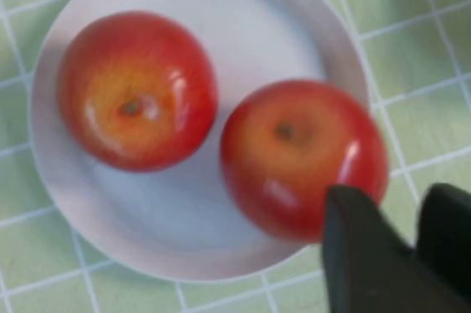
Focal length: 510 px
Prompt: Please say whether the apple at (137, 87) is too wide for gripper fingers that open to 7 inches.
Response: No.

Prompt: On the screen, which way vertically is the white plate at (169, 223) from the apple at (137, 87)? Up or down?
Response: Down.

